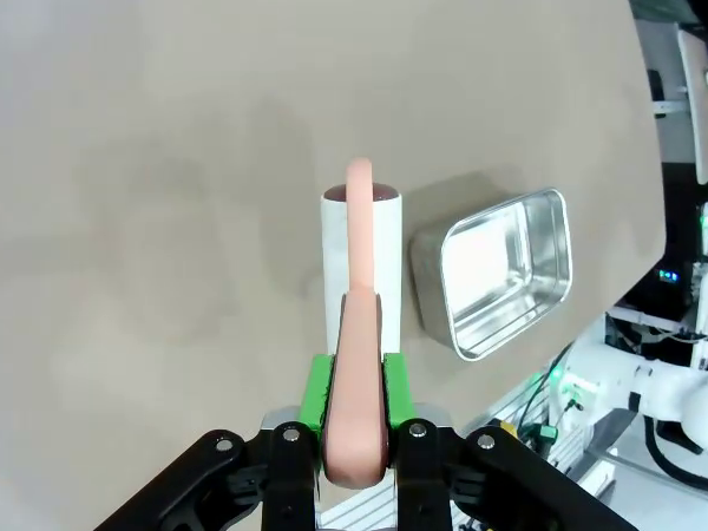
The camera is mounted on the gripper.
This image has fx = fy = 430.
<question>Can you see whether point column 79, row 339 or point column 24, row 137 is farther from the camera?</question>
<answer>Point column 79, row 339</answer>
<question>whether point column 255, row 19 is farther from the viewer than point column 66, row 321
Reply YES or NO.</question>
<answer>YES</answer>
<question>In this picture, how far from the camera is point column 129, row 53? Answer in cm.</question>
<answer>24.2cm</answer>
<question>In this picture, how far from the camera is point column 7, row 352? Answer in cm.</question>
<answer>22.1cm</answer>
